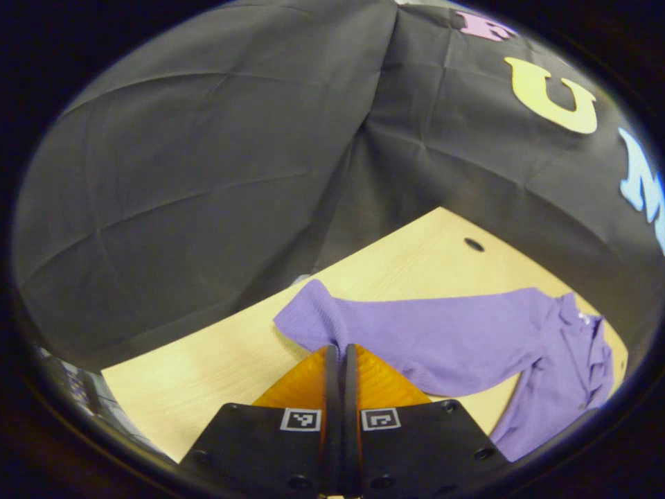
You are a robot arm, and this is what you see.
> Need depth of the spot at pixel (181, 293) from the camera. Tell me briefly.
Estimated at 62 cm.
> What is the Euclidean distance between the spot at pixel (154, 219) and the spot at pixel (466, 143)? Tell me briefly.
Around 95 cm, point to point.
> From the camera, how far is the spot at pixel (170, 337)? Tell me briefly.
Depth: 63 cm.
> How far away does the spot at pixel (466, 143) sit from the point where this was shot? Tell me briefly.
54 cm.
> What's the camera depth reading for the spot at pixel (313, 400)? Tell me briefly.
It's roughly 7 cm from the lens.
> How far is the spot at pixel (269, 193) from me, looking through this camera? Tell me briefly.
It's roughly 72 cm from the lens.
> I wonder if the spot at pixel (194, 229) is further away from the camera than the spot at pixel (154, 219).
yes
